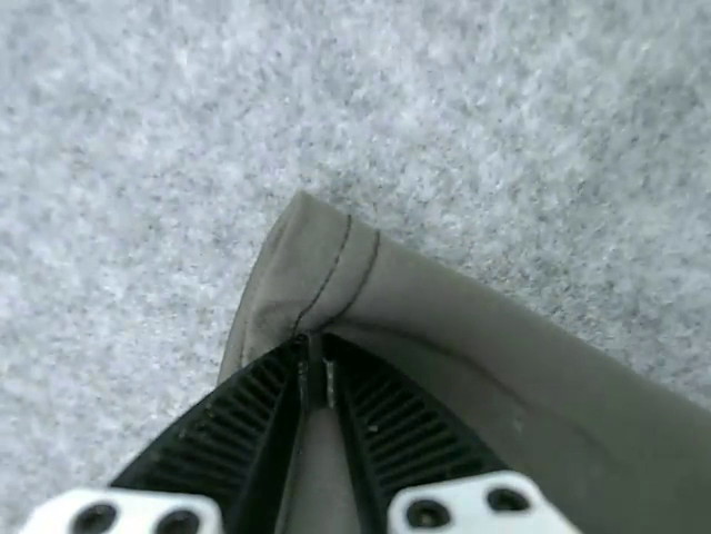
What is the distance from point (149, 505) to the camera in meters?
0.071

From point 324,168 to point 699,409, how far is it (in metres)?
0.107

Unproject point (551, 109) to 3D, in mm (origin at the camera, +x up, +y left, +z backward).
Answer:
(31, -43, -104)

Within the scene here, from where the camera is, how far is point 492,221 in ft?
0.364

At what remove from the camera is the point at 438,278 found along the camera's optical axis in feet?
0.363

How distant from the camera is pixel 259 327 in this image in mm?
114

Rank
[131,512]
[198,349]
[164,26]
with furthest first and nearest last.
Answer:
1. [198,349]
2. [164,26]
3. [131,512]

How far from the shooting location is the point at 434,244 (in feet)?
0.366

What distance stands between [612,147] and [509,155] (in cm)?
2.2

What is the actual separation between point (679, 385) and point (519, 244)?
0.056 meters

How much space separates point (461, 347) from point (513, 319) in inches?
0.52

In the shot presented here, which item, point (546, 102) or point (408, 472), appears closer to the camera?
point (408, 472)

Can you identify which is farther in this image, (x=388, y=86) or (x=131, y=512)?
(x=388, y=86)

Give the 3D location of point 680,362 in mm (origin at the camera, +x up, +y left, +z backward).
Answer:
(-24, -82, -122)

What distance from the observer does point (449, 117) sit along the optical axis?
104 millimetres

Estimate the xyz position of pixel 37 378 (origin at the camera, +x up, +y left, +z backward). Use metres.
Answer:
(-0.028, 0.072, -0.120)

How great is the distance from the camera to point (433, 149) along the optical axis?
0.347ft

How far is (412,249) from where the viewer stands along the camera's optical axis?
0.364ft

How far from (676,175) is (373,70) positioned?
0.225ft

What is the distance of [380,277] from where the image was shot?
0.359ft

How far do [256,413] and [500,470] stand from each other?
0.045 meters

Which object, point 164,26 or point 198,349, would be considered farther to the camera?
point 198,349

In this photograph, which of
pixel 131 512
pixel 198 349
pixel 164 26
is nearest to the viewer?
pixel 131 512
